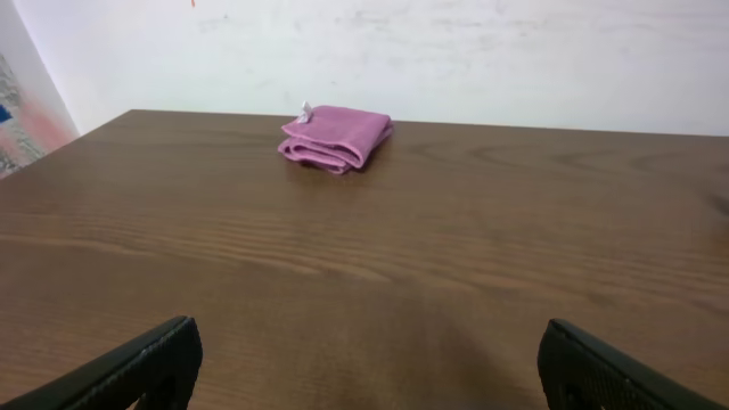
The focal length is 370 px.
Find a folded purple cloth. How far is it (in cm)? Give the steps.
Location: (336, 136)
Opposite edges: (284, 131), (376, 146)
Size in the image = √((376 - 284)² + (146 - 131)²) = 93 px
Real size ≈ 11.9 cm
Depth = focal length × real size / size in the image = 370 × 11.9 / 93 = 47.3 cm
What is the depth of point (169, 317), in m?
0.295
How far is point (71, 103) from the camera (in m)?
0.756
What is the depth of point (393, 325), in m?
0.285
